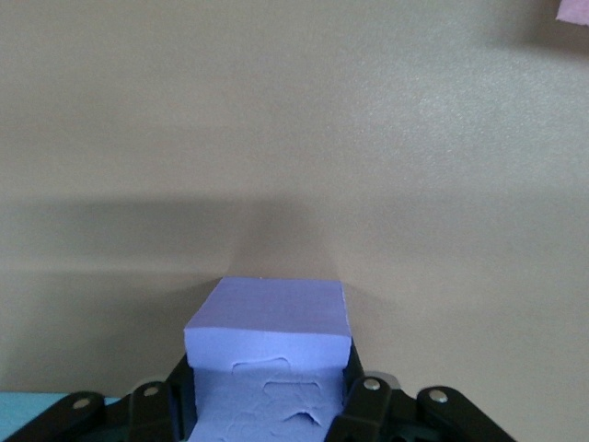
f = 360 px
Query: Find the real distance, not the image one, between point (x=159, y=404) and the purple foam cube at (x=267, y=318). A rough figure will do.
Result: Roughly 5 cm
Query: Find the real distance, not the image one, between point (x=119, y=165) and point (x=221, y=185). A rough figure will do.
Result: Roughly 5 cm
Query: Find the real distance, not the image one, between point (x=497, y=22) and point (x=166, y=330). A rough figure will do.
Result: Roughly 22 cm
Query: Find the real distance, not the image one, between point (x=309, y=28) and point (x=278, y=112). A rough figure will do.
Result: Roughly 4 cm
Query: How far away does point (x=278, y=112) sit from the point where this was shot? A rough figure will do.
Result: Roughly 17 cm
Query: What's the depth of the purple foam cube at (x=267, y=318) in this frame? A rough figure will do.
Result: Roughly 14 cm
